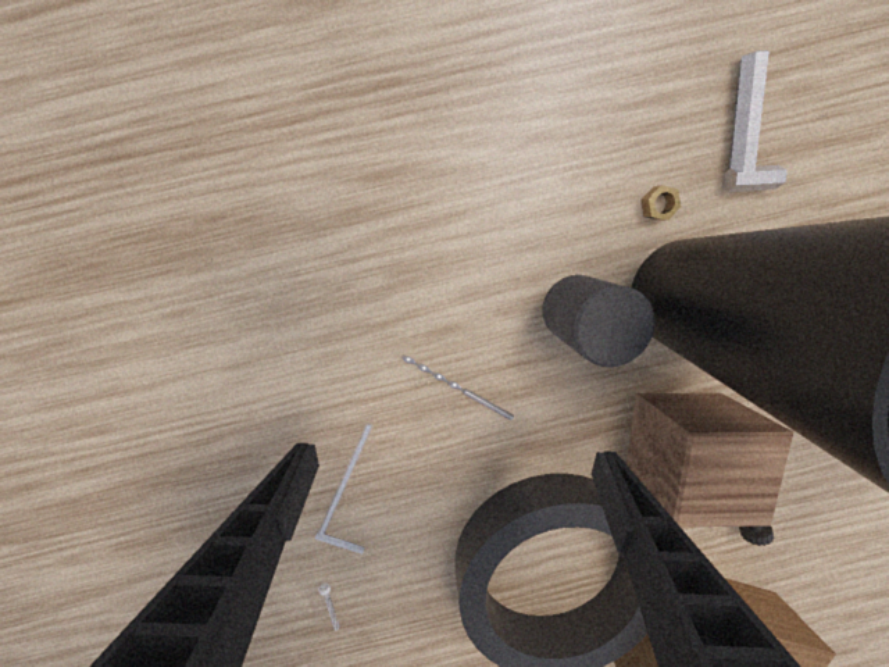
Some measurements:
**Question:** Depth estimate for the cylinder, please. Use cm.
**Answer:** Approximately 14.7 cm.

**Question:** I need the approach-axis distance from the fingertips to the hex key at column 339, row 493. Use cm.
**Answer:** Approximately 3.3 cm.

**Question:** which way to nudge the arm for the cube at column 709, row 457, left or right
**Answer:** Right.

